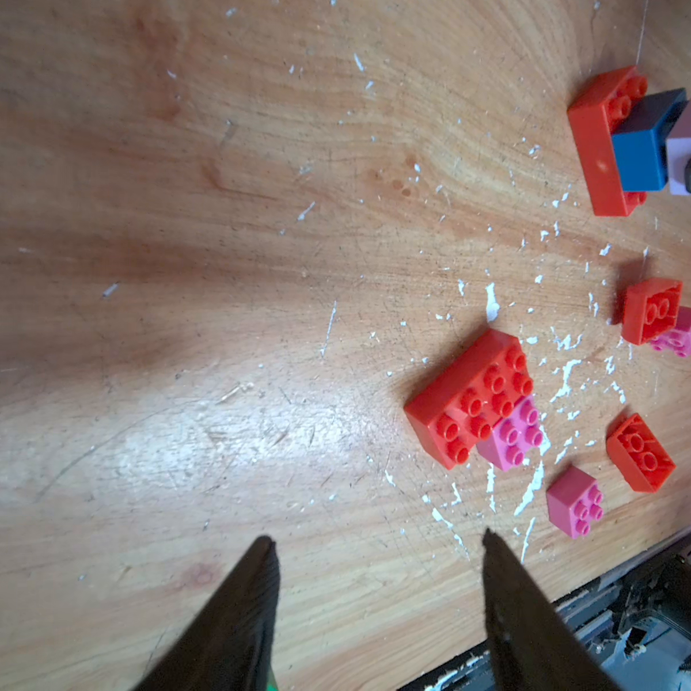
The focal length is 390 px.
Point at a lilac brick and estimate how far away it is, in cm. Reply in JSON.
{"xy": [515, 435], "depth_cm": 20.1}
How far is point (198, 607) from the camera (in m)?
0.155
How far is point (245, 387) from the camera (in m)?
0.144
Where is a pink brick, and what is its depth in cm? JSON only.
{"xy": [572, 493], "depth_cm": 26.9}
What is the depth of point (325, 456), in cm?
17.0
